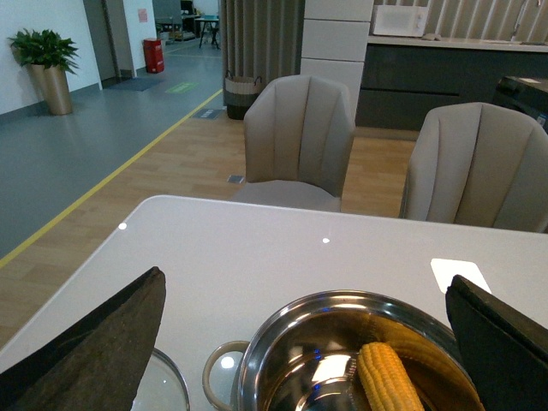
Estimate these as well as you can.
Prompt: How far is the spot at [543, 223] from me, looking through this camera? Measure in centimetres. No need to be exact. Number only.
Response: 98

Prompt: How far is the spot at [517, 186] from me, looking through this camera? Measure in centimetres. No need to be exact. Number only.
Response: 103

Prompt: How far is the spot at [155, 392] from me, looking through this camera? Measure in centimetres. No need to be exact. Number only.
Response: 42

